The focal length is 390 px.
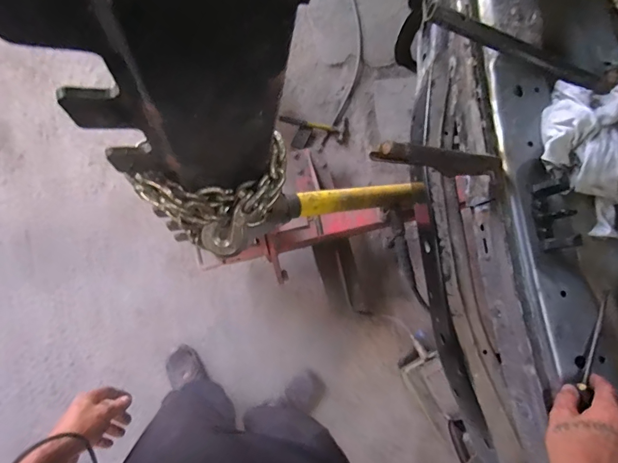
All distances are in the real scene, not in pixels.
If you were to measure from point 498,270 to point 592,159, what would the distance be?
0.633 feet

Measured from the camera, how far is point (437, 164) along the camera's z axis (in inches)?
19.32

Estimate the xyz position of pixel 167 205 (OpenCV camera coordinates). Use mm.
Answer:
(-180, -33, 503)

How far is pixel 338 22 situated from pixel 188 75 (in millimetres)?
1474

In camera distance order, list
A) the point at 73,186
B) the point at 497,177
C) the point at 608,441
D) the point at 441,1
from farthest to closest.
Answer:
the point at 73,186 > the point at 441,1 > the point at 497,177 > the point at 608,441

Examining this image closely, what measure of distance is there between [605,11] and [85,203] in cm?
150.7

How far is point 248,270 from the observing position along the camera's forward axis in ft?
4.41

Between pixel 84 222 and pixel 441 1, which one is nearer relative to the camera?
pixel 441 1

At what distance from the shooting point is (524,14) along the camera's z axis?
1.990 ft

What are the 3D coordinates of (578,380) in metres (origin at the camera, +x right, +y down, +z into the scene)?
(0.340, 0.188, 0.497)

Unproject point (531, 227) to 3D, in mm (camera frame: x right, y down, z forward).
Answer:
(310, -5, 548)

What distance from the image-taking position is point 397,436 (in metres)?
1.26

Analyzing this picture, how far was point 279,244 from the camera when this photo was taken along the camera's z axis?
3.868 feet

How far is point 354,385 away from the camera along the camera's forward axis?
1298 mm

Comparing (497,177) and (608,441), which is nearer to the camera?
(608,441)

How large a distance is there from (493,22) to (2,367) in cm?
161.2

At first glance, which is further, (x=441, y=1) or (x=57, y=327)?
(x=57, y=327)

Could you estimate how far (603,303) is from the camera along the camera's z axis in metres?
0.53

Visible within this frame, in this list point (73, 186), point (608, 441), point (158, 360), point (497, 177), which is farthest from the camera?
point (73, 186)

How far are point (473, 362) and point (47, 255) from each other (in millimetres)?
1354

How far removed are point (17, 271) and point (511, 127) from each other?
1.50 meters

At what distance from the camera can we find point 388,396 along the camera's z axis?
128.1 centimetres

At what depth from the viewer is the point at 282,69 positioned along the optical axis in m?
0.32
